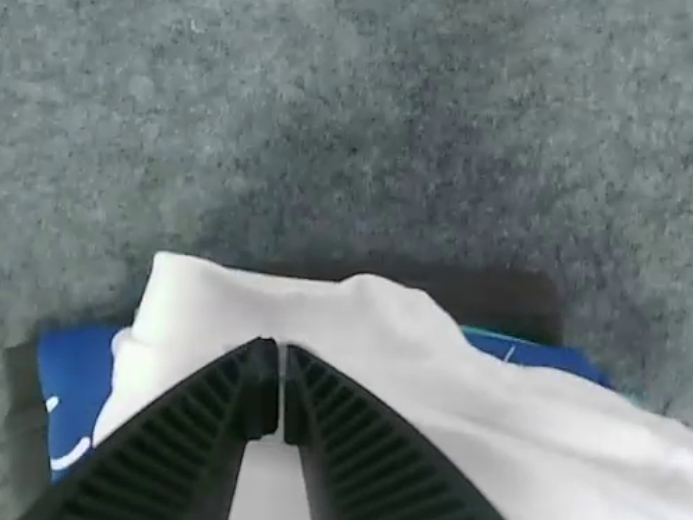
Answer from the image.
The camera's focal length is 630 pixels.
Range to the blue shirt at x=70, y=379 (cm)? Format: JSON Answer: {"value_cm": 14.8}
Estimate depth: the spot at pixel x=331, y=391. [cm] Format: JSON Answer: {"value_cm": 11.7}
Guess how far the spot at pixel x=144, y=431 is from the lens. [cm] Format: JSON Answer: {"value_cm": 9.8}
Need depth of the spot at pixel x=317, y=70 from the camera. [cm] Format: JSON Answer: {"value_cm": 21.1}
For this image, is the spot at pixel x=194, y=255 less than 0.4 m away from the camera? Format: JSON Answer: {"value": true}
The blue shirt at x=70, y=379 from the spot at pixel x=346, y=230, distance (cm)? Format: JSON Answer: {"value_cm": 9.9}
